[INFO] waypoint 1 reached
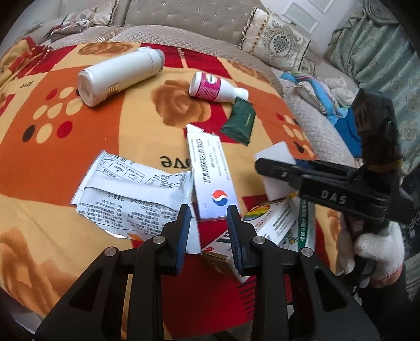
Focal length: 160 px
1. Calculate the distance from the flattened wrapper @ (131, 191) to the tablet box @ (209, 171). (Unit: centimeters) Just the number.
8.9
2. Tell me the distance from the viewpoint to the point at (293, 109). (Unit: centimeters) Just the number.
103.6
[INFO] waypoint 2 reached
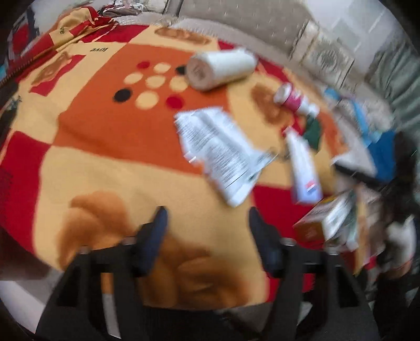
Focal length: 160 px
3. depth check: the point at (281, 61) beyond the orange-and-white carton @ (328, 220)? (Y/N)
Y
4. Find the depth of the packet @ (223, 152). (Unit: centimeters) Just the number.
17.5
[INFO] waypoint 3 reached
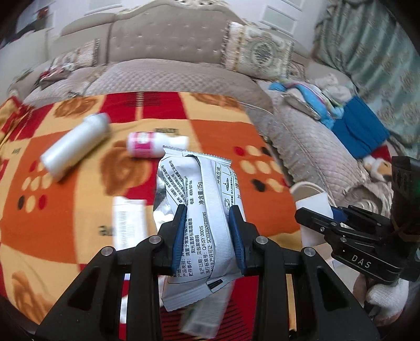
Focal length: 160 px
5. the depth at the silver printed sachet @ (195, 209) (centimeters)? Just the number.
10.3
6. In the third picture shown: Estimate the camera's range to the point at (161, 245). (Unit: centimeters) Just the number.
7.3
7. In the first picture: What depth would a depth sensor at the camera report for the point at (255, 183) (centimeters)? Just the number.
22.2
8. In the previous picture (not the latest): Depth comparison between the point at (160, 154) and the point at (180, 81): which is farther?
point at (180, 81)
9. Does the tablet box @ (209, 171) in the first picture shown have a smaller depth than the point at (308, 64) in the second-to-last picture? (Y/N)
Y
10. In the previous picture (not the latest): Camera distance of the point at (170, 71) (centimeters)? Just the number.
25.3
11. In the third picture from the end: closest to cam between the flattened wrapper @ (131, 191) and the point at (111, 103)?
flattened wrapper @ (131, 191)
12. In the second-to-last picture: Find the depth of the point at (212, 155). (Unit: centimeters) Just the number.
17.7
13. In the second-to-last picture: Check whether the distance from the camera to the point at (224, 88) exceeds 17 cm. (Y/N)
Y
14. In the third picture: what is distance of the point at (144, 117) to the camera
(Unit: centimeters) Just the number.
38.2
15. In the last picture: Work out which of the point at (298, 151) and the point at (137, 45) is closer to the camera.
point at (298, 151)
